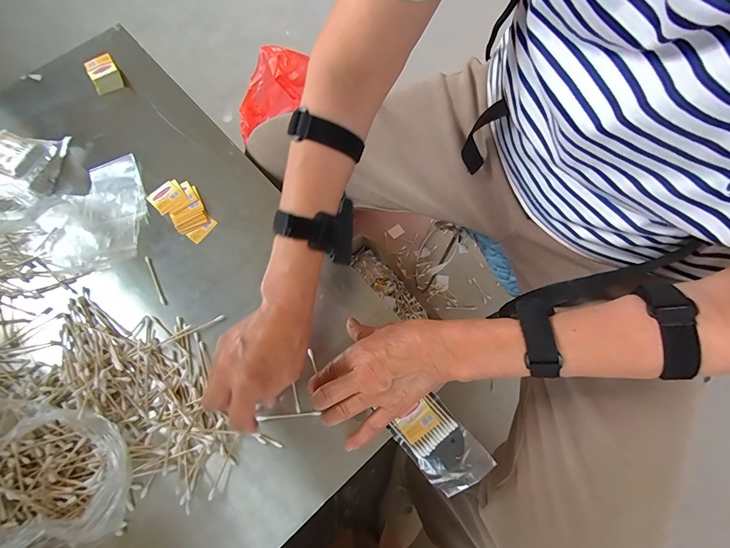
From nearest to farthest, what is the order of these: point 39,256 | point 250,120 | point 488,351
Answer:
point 488,351 → point 39,256 → point 250,120

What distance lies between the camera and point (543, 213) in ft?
1.157

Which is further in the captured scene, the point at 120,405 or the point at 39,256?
the point at 39,256

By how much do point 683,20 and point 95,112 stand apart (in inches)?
26.96

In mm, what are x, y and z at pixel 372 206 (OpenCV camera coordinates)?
(11, -98, 517)

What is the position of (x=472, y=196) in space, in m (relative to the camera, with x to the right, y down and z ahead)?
(0.129, -0.093, 0.429)

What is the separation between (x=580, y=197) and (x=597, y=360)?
13.7 cm

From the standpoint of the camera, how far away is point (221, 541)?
0.357 metres

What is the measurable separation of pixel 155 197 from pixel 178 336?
203mm

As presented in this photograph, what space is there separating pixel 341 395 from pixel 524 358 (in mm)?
169

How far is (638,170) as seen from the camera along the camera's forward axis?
8.75 inches

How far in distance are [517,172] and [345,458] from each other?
34.6cm

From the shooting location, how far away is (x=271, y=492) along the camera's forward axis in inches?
14.62

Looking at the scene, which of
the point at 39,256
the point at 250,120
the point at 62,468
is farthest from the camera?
the point at 250,120

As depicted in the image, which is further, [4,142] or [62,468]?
[4,142]

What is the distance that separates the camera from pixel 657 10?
170mm

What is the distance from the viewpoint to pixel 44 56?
1355 mm

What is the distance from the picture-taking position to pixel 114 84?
1.833ft

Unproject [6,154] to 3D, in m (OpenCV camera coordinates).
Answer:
(-0.474, -0.159, 0.476)

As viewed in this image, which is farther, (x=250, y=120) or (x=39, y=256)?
(x=250, y=120)

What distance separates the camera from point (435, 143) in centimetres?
43.7

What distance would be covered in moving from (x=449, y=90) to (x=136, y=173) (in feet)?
1.436

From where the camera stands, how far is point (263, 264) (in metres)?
0.459
